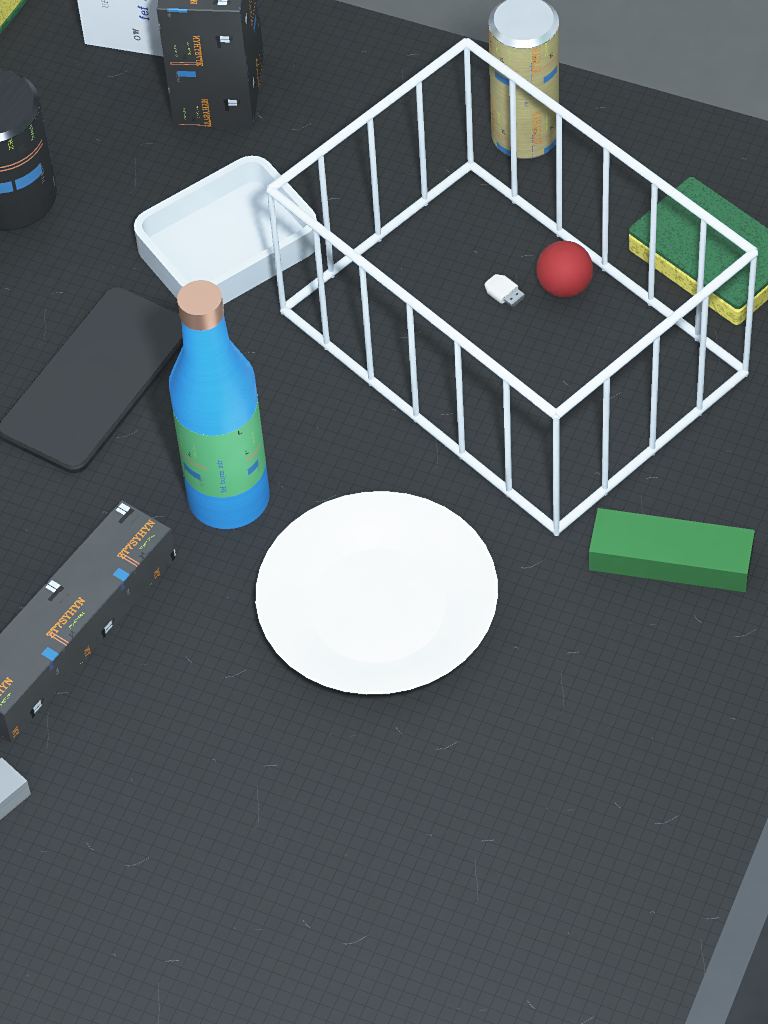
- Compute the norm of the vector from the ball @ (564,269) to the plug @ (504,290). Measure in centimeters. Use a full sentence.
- distance from the ball @ (564,269) to the plug @ (504,290) is roughly 5 cm
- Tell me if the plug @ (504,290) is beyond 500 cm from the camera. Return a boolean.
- False
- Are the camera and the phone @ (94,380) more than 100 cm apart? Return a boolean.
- True
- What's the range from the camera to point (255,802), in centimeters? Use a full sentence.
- Point (255,802) appears at a camera distance of 223 cm.
